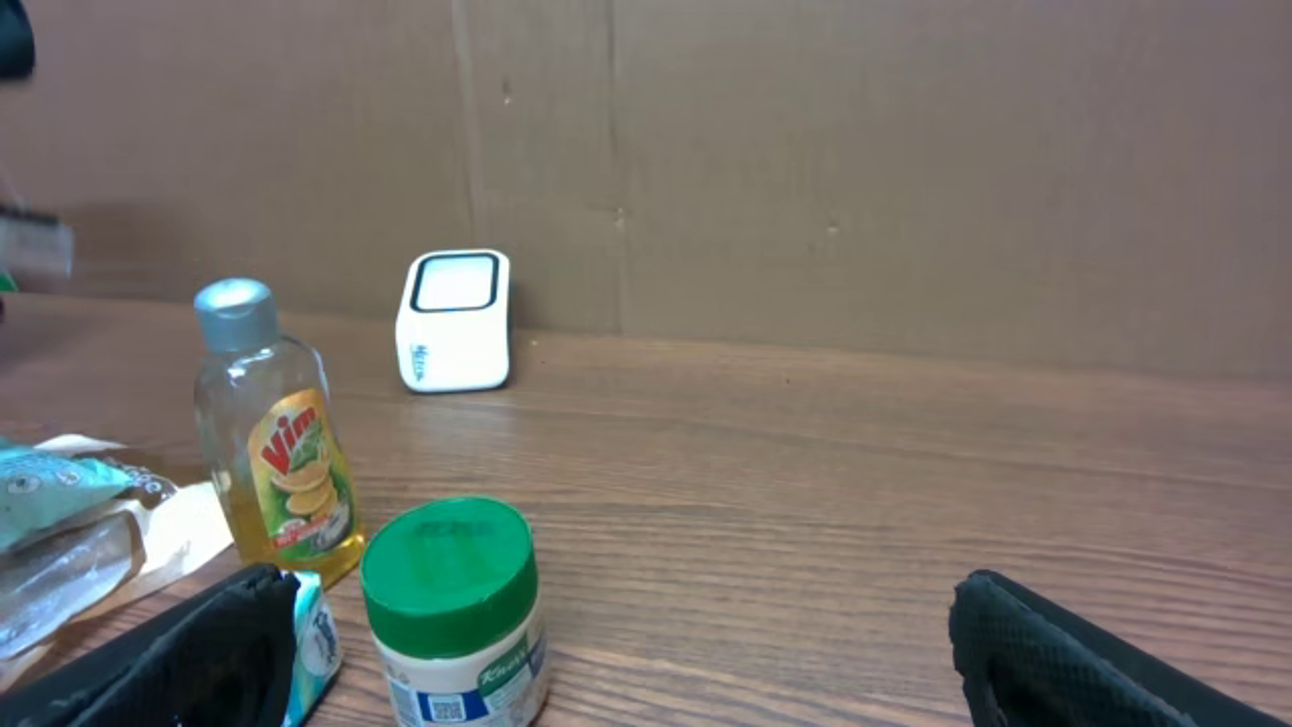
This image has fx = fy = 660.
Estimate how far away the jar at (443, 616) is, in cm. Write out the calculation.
Actual span ≈ 6.0 cm
Edge pixels: (372, 624), (539, 606)
Apparent span = √((539 − 372)² + (624 − 606)²) = 168 px
Depth = focal length × actual span ÷ apparent span = 660 × 6.0 ÷ 168 = 23.6 cm
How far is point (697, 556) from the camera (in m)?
0.367
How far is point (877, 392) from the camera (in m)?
0.536
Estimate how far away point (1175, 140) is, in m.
0.481
